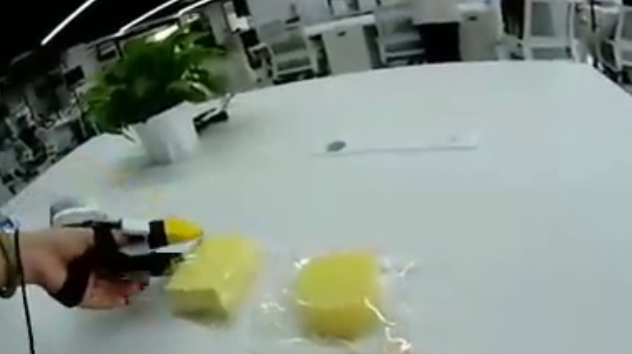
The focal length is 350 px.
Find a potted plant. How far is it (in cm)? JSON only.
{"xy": [140, 93], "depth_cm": 66.1}
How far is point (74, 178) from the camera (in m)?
1.14
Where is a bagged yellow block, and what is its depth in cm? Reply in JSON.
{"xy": [210, 285], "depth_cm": 35.0}
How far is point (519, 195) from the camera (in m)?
0.37
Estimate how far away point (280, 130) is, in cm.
79.4
